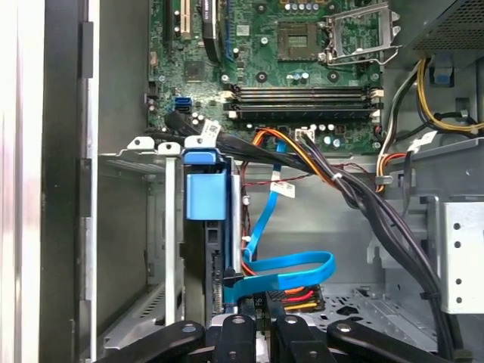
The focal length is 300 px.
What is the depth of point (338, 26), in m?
0.310
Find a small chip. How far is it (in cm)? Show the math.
Position in the image: (193, 67)
Opposite edges: (194, 61), (194, 82)
Size in the image = 82 - 61 = 21 px
Actual size ≈ 2.2 cm
Depth = focal length × actual size / size in the image = 300 × 2.2 / 21 = 31.4 cm
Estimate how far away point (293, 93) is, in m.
0.306
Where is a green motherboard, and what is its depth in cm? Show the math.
Position in the image: (268, 69)
Opposite edges: (149, 77), (380, 77)
Size in the image = 380 - 149 = 231 px
Actual size ≈ 24.2 cm
Depth = focal length × actual size / size in the image = 300 × 24.2 / 231 = 31.4 cm
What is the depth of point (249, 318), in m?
0.115
